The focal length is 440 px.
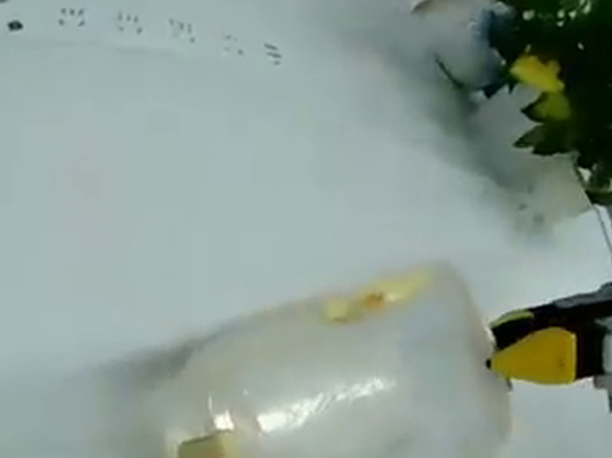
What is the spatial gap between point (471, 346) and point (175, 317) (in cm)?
15.9

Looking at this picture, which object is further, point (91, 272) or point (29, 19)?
point (29, 19)

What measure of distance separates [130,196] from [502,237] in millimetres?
429

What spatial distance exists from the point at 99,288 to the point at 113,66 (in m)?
0.149

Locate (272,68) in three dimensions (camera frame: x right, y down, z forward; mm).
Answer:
(-26, -134, 342)

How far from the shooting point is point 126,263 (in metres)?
0.197

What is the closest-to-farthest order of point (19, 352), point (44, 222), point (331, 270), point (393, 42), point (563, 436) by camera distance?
point (19, 352) < point (44, 222) < point (331, 270) < point (563, 436) < point (393, 42)

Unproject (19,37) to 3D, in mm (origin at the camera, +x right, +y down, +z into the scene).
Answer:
(-173, -131, 211)

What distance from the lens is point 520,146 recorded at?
1.564 feet

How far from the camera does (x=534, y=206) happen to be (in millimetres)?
546

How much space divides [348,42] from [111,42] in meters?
0.282

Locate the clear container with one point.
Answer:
(339,391)

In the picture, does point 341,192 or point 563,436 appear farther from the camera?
point 563,436

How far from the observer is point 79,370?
0.160 m

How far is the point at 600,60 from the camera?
15.31 inches

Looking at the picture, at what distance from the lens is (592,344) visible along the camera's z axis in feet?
0.611

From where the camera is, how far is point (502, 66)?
0.588m

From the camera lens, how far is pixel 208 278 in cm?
22.1
